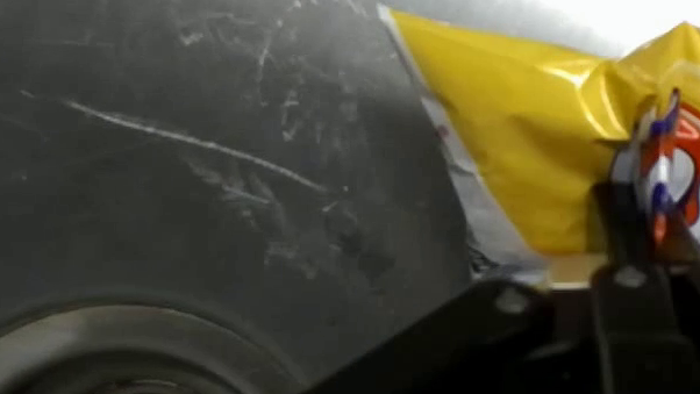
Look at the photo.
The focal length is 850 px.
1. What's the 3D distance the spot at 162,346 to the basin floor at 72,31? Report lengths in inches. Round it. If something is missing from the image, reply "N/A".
3 in
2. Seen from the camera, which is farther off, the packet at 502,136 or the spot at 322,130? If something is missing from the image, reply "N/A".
The spot at 322,130
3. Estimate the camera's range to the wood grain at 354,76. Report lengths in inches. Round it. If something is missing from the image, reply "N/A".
N/A
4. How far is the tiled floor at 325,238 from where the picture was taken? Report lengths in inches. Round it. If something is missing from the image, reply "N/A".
N/A
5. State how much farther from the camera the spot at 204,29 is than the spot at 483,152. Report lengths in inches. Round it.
2 in
